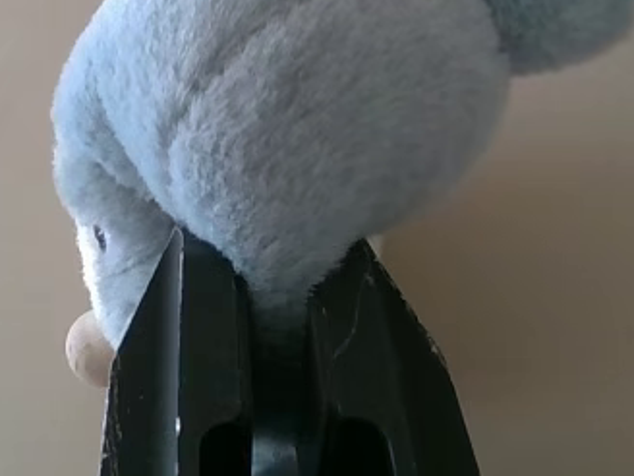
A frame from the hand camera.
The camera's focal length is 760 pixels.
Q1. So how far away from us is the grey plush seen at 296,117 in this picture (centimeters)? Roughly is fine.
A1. 9 centimeters

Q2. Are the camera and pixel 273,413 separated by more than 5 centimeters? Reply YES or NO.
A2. YES

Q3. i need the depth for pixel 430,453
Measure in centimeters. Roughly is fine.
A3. 8 centimeters

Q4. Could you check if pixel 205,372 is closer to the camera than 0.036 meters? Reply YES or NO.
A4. NO

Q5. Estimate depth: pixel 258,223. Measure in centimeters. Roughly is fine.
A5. 9 centimeters

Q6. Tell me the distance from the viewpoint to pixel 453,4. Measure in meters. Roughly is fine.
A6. 0.10 meters

